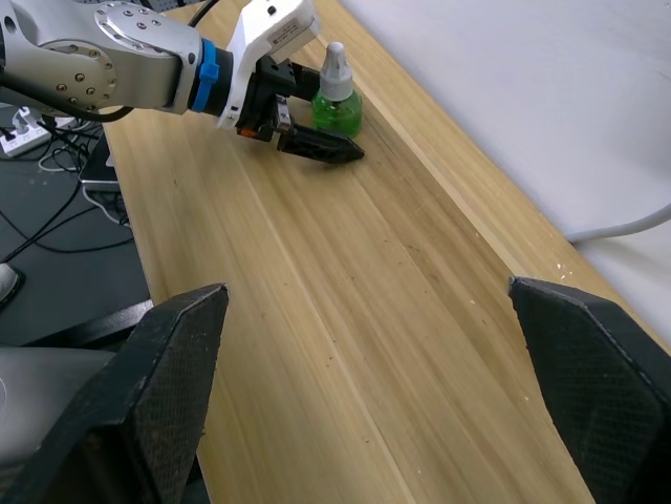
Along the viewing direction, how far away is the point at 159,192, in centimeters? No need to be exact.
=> 35 cm.
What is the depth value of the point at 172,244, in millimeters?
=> 320 mm.
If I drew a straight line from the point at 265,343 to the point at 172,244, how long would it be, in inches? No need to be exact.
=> 5 in.
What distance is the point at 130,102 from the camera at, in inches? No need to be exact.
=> 10 in.
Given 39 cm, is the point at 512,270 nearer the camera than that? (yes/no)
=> Yes.
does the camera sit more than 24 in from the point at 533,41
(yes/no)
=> No.
